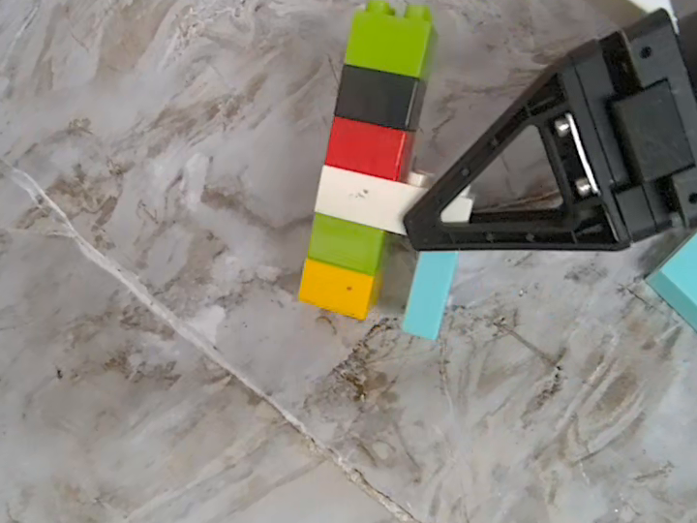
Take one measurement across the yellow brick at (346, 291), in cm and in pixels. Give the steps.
Real size ≈ 3.4 cm
Edges: (302, 279), (374, 300)
Apparent size = √((374 − 302)² + (300 − 279)²) = 75 px
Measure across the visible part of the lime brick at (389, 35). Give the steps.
Real size ≈ 3.6 cm
Edges: (351, 28), (434, 45)
Apparent size = √((434 − 351)² + (45 − 28)²) = 85 px
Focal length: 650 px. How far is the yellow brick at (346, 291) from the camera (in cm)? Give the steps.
Depth = focal length × real size ÷ apparent size = 650 × 3.4 ÷ 75 = 29.5 cm
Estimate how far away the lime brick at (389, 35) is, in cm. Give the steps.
Depth = focal length × real size ÷ apparent size = 650 × 3.6 ÷ 85 = 27.5 cm
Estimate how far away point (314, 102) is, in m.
0.356
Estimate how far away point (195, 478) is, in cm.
31.2
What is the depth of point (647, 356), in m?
0.315
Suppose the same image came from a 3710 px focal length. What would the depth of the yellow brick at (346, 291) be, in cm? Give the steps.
Depth = focal length × real size ÷ apparent size = 3710 × 3.4 ÷ 75 = 168.2 cm
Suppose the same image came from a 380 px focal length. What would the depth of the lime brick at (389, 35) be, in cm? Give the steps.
Depth = focal length × real size ÷ apparent size = 380 × 3.6 ÷ 85 = 16.1 cm
